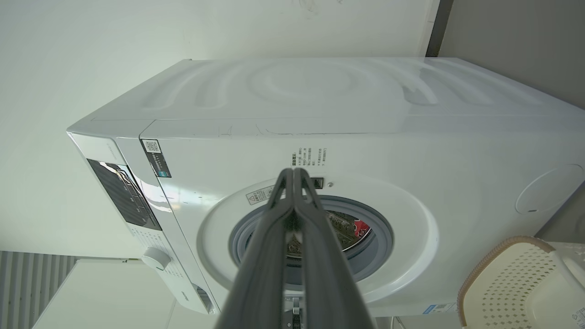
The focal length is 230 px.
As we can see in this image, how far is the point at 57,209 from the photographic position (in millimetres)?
1277

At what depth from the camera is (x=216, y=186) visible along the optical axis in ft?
1.132

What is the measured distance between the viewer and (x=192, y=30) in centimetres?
76.3

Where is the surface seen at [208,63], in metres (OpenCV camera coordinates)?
(-0.247, -0.294, 0.666)

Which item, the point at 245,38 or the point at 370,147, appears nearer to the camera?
the point at 370,147

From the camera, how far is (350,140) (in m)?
0.298

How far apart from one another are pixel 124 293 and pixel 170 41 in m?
1.486

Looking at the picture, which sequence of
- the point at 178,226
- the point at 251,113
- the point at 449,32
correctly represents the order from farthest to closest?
the point at 449,32, the point at 178,226, the point at 251,113

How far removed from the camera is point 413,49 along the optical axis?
2.622ft

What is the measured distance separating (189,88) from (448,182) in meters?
0.502

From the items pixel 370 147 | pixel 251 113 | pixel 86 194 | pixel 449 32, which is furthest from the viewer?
pixel 86 194

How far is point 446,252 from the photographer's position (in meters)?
0.451

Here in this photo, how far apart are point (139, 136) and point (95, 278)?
175.6 cm

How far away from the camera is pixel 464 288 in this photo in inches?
18.72

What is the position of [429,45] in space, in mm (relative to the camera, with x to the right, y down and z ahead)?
(499, -419, 788)

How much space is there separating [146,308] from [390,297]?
4.481 feet

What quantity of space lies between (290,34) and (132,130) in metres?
0.651

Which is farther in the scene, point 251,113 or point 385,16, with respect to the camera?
point 385,16

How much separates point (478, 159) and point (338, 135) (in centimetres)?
21.4

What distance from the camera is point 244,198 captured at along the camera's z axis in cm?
38.7

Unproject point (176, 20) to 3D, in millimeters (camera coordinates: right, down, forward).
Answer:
(-389, -479, 745)

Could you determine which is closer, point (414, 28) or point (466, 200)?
point (466, 200)

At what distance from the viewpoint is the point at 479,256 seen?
0.464m
